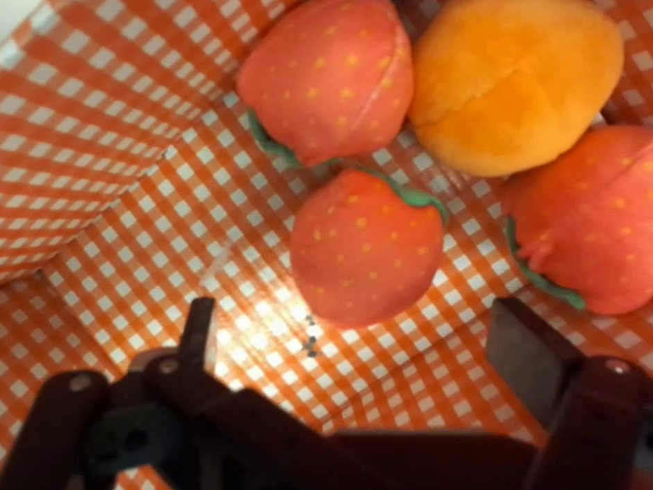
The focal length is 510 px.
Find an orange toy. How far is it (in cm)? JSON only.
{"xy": [516, 83], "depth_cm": 13.8}
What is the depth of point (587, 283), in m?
0.156
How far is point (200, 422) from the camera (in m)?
0.094
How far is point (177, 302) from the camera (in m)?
0.213
